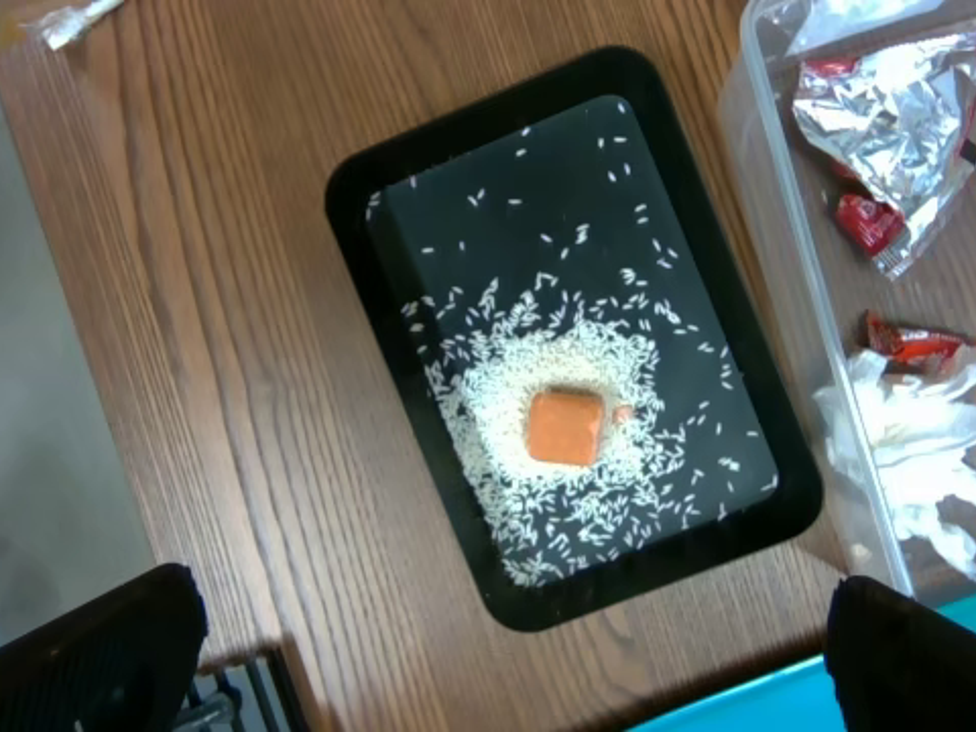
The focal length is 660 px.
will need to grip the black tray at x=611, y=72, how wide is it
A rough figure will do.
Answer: Around 20 centimetres, I'd say.
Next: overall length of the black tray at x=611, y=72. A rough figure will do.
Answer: 29 centimetres.
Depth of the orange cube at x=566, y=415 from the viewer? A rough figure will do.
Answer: Estimated at 36 centimetres.
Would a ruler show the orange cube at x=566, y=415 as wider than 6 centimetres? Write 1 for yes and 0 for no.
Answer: 0
